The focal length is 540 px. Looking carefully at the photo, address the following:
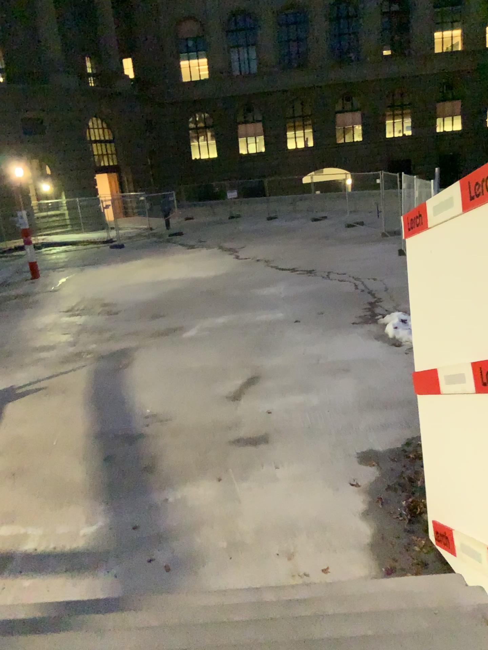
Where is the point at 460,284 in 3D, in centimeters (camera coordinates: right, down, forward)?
(110, -17, 274)

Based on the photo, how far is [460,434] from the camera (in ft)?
9.47

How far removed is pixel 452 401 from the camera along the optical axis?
2.89m

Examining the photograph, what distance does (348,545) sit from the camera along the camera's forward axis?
357cm

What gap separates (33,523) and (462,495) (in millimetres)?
3090

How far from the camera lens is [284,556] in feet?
11.6

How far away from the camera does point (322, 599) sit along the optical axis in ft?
8.98

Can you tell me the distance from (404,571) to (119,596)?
1640 millimetres

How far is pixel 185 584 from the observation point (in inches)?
126

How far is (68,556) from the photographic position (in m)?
3.74

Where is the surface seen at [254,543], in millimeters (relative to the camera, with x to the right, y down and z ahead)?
(78, 1561, 3746)

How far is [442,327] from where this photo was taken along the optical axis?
2871 mm

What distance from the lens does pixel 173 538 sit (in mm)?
3895

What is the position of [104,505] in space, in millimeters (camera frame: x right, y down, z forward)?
(-1107, 1498, 4324)
